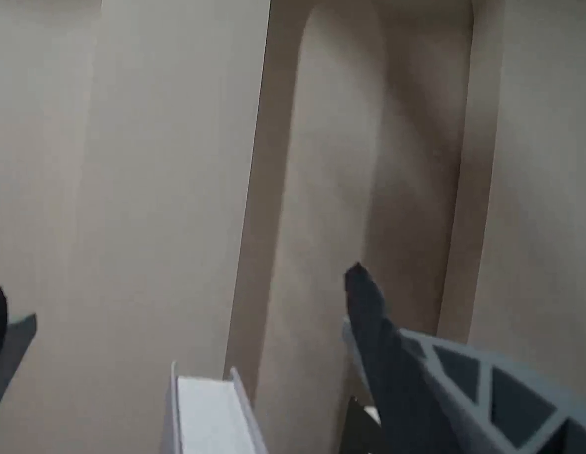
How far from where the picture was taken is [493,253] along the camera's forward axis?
1655 millimetres

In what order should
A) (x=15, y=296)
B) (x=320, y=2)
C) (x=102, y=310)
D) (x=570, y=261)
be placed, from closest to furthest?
(x=102, y=310) → (x=15, y=296) → (x=320, y=2) → (x=570, y=261)

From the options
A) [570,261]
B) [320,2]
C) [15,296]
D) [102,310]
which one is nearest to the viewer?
[102,310]

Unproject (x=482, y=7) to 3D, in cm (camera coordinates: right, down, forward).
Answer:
(68.9, -76.2, 170.9)

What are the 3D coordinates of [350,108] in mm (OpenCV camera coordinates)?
(210, -400, 1693)

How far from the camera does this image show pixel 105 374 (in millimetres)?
1361

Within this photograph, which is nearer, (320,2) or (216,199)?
(216,199)

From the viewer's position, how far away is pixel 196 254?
4.592ft

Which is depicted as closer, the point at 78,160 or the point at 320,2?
the point at 78,160

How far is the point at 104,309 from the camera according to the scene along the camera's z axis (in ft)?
4.40

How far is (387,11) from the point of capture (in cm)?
169.8

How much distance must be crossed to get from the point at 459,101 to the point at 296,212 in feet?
2.37

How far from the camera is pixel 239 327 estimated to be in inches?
65.22

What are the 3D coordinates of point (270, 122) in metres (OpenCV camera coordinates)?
(-0.061, -0.345, 1.621)

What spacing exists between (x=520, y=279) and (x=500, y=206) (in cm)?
25.6

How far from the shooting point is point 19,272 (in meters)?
1.44

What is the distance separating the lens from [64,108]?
1426mm

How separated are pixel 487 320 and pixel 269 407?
2.555 ft

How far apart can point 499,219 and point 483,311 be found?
11.81 inches

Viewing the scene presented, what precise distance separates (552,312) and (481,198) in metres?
0.48

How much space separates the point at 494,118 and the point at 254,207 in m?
0.83

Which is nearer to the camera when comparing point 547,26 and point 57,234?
point 57,234

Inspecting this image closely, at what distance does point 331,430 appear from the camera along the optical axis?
5.855 ft
